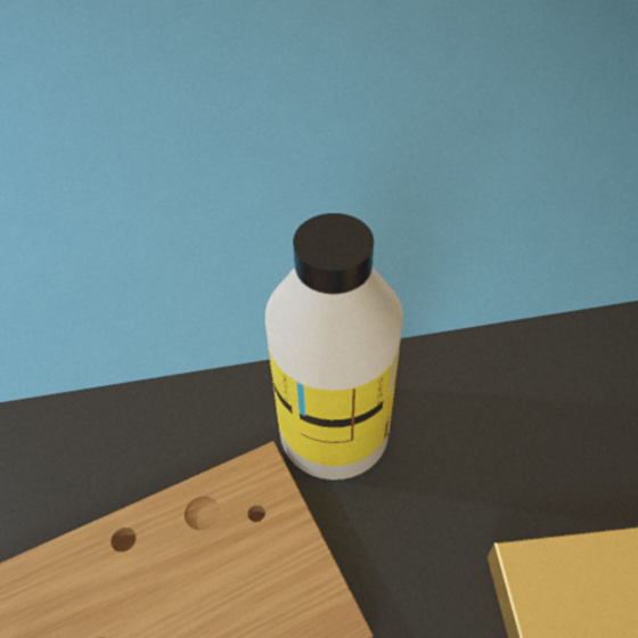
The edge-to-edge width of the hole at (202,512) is 1.7 cm.
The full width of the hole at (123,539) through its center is 1.2 cm.
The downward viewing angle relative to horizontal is 51°.
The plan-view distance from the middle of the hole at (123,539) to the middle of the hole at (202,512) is 3.7 cm.
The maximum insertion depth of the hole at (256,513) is 0.8 cm.
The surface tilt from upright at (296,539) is 90°.
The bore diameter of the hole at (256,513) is 0.8 cm.
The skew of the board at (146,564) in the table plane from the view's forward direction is 65°.
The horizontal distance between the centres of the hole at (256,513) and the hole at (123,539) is 6.2 cm.
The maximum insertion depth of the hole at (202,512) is 0.3 cm.
